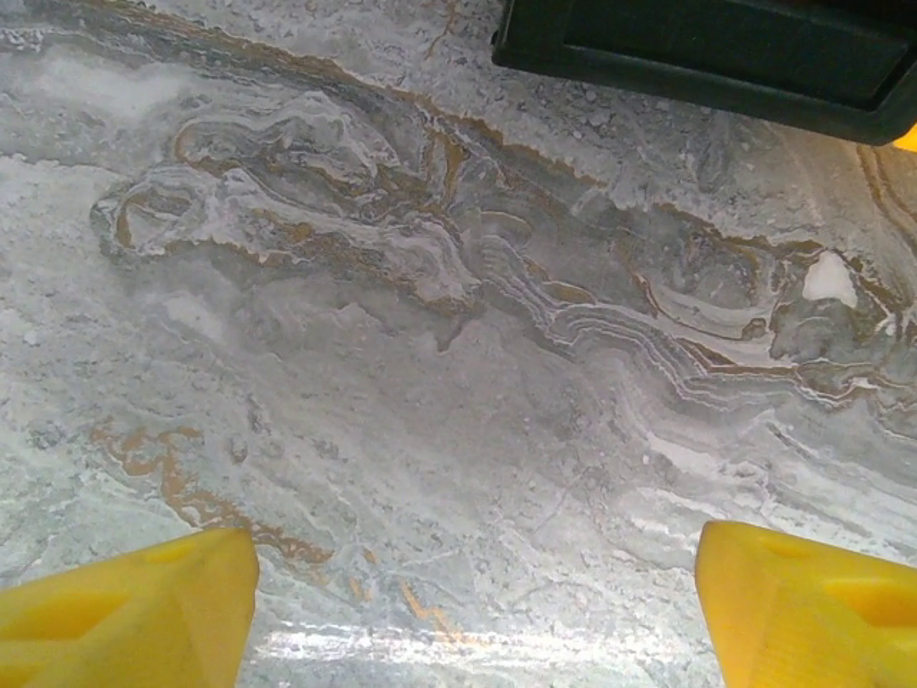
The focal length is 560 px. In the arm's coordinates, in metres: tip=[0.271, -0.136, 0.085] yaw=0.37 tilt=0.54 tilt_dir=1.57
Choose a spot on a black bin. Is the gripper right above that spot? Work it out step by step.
Black bin: at (688, 50)
Where the gripper would land: (420, 479)
Error right in the image ≈ 0.064 m
Error up in the image ≈ 0.113 m
Image right, in the arm's axes = (cos(yaw), sin(yaw)) = (cos(0.37), sin(0.37)) = (0.932, 0.362)
Image up, in the arm's axes = (-sin(yaw), cos(yaw)) = (-0.362, 0.932)
Move = error right * image right + error up * image up = 0.064 * (0.932, 0.362) + 0.113 * (-0.362, 0.932) = (0.019, 0.128) m
New position = tip + move = (0.271, -0.136) + (0.019, 0.128) = (0.290, -0.008) m
Length of the move = sqrt(0.019^2 + 0.128^2) = 0.129 m
Lined up (within 0.02 m)? 0.129 >= 0.02, so no
